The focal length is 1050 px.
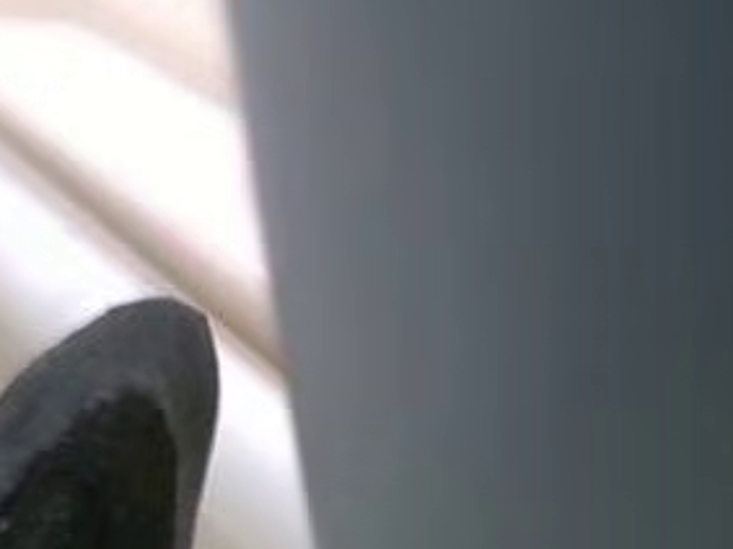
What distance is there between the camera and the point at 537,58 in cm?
5.2

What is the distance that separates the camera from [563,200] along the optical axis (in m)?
0.053

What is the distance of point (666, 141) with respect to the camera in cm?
4.8

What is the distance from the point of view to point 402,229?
0.221 ft

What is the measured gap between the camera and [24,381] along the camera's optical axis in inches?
3.01

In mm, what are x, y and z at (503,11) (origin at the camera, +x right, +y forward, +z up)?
(7, 53, 13)

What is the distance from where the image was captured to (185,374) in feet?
0.257

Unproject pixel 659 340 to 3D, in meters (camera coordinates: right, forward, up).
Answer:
(0.014, 0.052, -0.003)

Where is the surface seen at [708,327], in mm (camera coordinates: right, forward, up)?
(16, 50, -3)

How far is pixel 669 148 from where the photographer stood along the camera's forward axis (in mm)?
48

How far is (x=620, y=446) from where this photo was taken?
0.056 metres

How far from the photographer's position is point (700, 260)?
49 millimetres
